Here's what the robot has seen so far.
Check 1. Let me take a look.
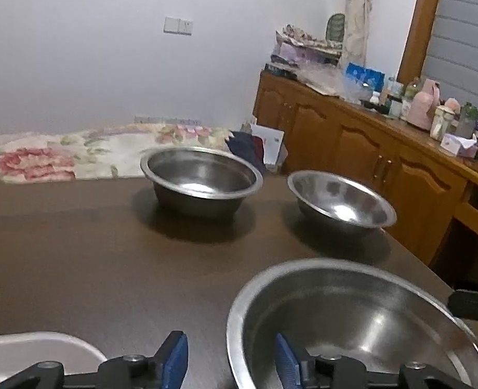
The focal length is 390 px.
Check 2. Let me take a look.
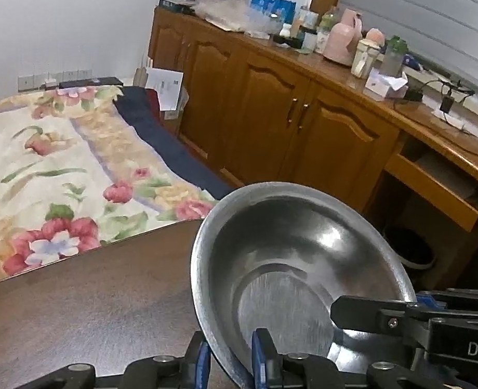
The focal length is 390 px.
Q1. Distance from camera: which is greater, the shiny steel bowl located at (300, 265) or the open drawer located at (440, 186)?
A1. The open drawer.

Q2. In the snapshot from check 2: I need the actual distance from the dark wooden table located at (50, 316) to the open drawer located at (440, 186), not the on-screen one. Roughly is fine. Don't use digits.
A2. One hundred eight centimetres.

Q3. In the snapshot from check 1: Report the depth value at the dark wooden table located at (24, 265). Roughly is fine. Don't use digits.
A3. Twenty-seven centimetres.

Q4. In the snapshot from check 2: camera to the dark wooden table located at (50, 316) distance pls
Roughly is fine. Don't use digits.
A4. Twenty-five centimetres.

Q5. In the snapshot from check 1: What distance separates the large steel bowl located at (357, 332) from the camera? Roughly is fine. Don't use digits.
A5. Twenty-four centimetres.

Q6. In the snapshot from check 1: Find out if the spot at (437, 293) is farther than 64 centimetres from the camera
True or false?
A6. False.

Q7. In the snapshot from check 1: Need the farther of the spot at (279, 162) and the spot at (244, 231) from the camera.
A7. The spot at (279, 162).

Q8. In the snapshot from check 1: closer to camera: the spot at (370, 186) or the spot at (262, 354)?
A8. The spot at (262, 354).

